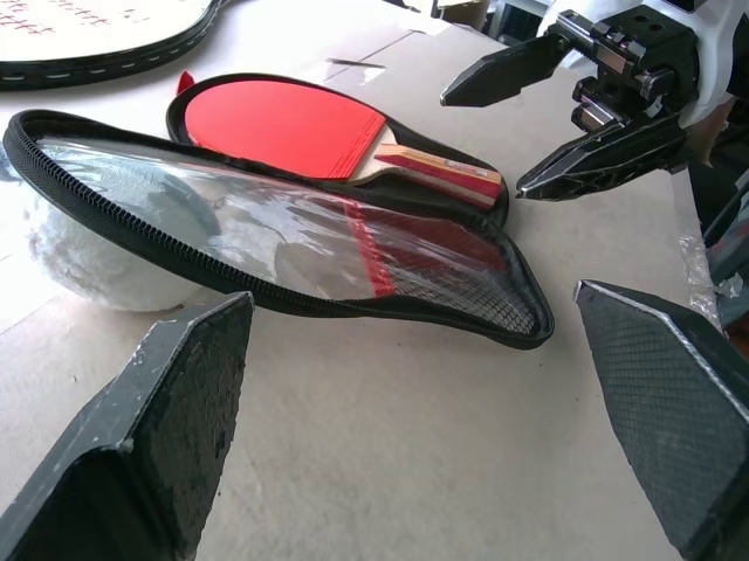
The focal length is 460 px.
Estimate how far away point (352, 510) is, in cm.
17.0
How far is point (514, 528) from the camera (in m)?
0.178
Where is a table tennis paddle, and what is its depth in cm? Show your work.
Location: (316, 133)
Endpoints: (193, 99), (499, 184)
Apparent size = sqrt((499 - 193)**2 + (184 - 99)**2) = 318 px
Actual size ~ 23.7 cm
Depth = focal length * actual size / apparent size = 460 * 23.7 / 318 = 34.3 cm
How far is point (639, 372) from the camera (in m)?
0.078
